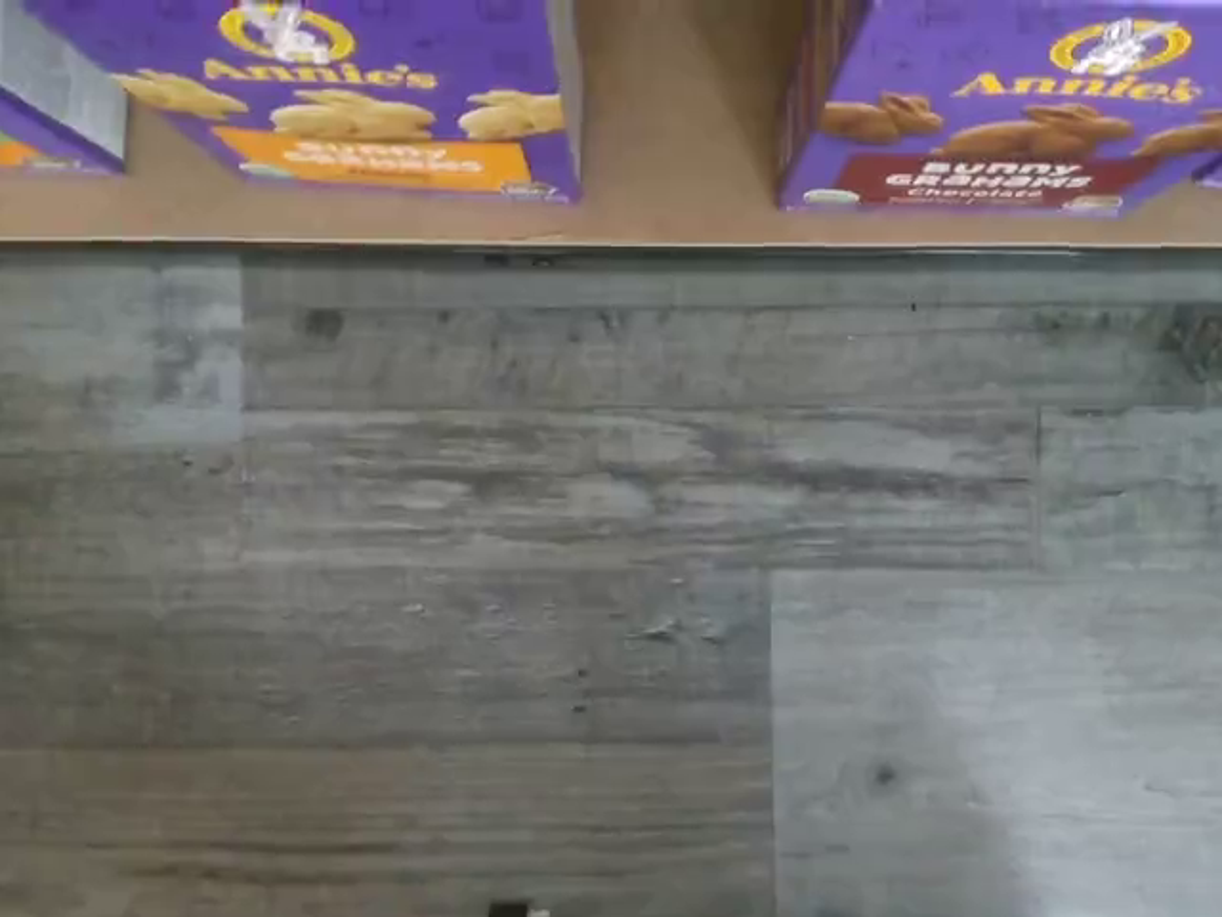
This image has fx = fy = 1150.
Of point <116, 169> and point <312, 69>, point <116, 169> is lower.
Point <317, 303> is 0.0 inches above the floor.
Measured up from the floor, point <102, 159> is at 3.5 inches.
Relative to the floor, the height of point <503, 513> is 0.0 inches.
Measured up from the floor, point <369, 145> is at 5.7 inches.
